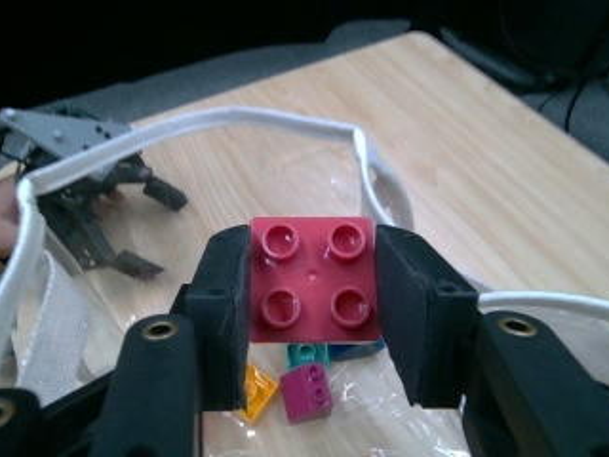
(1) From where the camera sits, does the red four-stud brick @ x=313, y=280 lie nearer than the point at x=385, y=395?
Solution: Yes.
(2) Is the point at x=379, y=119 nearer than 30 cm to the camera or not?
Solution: No.
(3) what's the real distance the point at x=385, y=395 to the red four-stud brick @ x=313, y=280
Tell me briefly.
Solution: Going straight from the point at x=385, y=395 to the red four-stud brick @ x=313, y=280 covers 24.4 cm.
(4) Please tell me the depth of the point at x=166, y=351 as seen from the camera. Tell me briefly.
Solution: The range from the camera to the point at x=166, y=351 is 6.1 cm.
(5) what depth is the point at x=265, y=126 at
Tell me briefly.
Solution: From the lens, the point at x=265, y=126 is about 22.5 cm away.
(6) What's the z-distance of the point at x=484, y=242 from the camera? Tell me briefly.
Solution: In camera coordinates, the point at x=484, y=242 has a depth of 40.0 cm.
